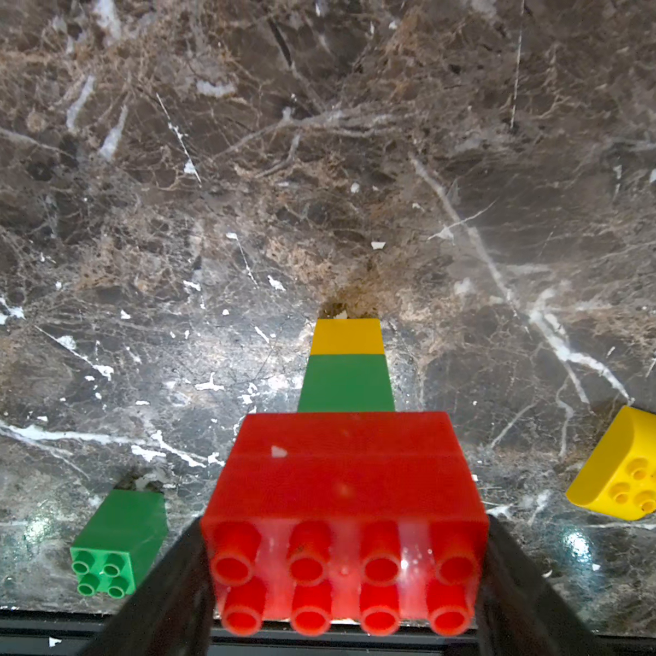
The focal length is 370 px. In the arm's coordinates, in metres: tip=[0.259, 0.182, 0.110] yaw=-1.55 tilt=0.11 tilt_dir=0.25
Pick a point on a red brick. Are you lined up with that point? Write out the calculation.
Red brick: at (343, 472)
Spot straight below the gripper: (349, 535)
Offset right in the image ≈ -0.002 m
Offset up in the image ≈ 0.016 m
Image right, in the arm's axes = (cos(yaw), sin(yaw)) = (cos(-1.55), sin(-1.55)) = (0.021, -1.000)
Image up, in the arm's axes = (-sin(yaw), cos(yaw)) = (1.000, 0.021)
Move = offset right × image right + offset up × image up = -0.002 × (0.021, -1.000) + 0.016 × (1.000, 0.021) = (0.016, 0.002) m
New position = tip + move = (0.259, 0.182) + (0.016, 0.002) = (0.275, 0.184) m
Length of the move = √(0.016² + 0.002²) = 0.016 m
Lined up (within 0.02 m)? 0.016 < 0.02, so yes
